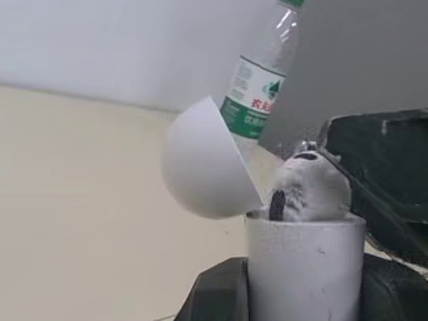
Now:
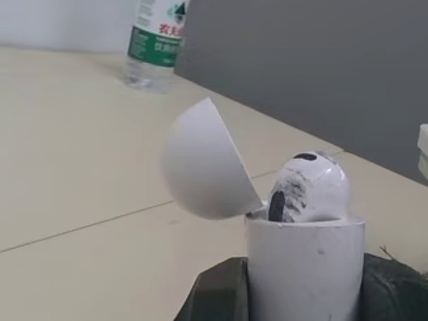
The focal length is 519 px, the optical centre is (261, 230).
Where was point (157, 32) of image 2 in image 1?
[249, 105]
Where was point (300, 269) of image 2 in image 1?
moved
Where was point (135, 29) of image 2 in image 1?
[228, 100]
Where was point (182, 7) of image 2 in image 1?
[277, 85]
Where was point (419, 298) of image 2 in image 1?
on the gripper
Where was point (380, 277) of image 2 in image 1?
on the gripper
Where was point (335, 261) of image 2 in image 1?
moved
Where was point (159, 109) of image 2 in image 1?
hidden
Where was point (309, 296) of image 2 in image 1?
moved
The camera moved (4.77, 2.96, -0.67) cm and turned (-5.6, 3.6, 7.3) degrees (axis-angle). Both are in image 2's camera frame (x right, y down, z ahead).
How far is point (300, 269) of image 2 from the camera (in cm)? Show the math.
Same point in image 1: it moved, so can't triangulate
Depth ≈ 8.0 cm
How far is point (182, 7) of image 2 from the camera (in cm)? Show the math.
Same point in image 1: (277, 85)
Lens distortion: small
Corrected for the turn = (277, 85) rotated by (5.6, -3.6, -7.3) degrees = (222, 30)
Parallax in x = 222 - 182 = 40 px
Pixels from centre = 222 - 261 = -39 px
Depth = (focal length * move right - pixels from centre * move ahead) / parallax = (519 * 4.77 - (-39) * (-0.67)) / 40 = (2475.63 - 26.13) / 40 = 2449.5 / 40 = 61.2 cm
